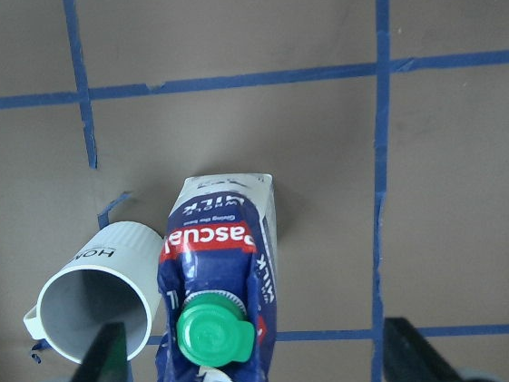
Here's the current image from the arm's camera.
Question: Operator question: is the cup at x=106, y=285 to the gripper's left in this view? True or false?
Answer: true

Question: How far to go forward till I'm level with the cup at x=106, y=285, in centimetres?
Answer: 22.4

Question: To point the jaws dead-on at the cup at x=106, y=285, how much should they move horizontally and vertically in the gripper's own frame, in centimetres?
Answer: 11.8 to the left, then 6.8 down

